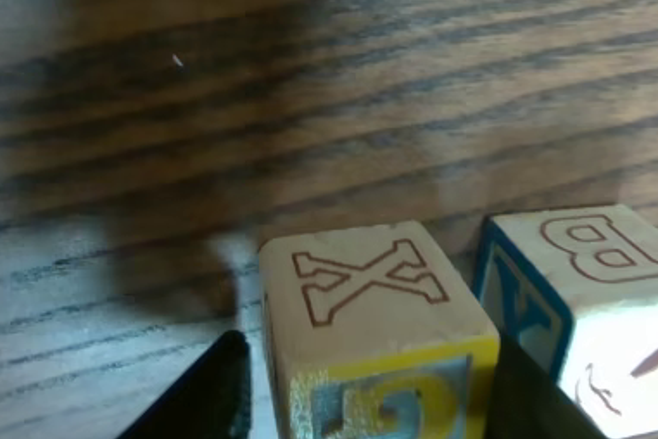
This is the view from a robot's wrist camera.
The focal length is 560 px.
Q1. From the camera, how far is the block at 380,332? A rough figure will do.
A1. 3 inches

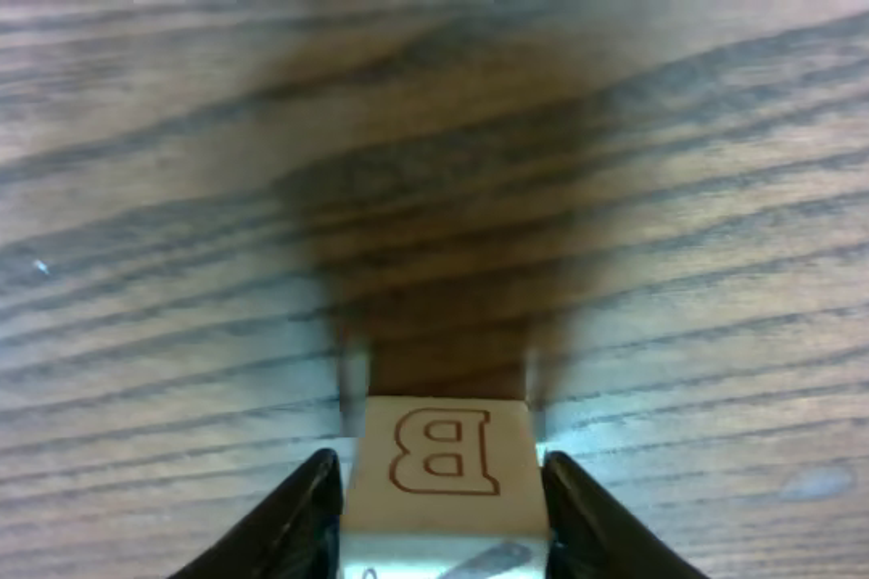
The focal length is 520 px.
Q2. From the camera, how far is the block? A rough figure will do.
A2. 3 inches

